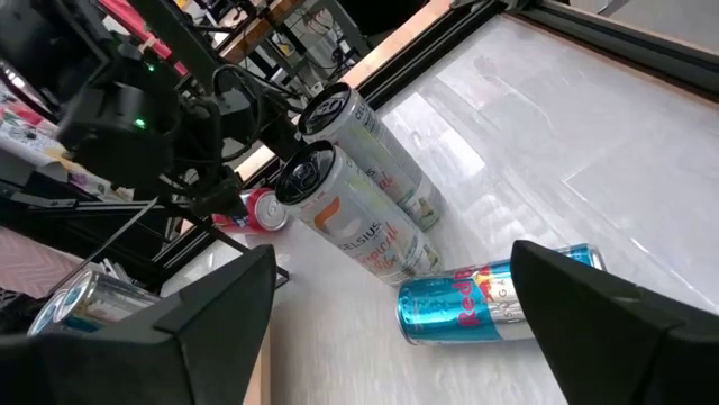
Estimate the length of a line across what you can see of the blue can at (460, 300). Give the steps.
Real size: about 4.7 cm
Edge pixels: (455, 270), (467, 341)
Apparent size = sqrt((467 - 455)^2 + (341 - 270)^2) = 72 px
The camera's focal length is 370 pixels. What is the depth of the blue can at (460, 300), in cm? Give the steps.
Distance from the camera = focal length * real size / apparent size = 370 * 4.7 / 72 = 24.2 cm
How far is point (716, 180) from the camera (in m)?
0.235
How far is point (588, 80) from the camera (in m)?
0.344
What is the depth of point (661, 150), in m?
0.266
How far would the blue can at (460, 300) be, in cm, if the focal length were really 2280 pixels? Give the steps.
Distance from the camera = focal length * real size / apparent size = 2280 * 4.7 / 72 = 148.8 cm
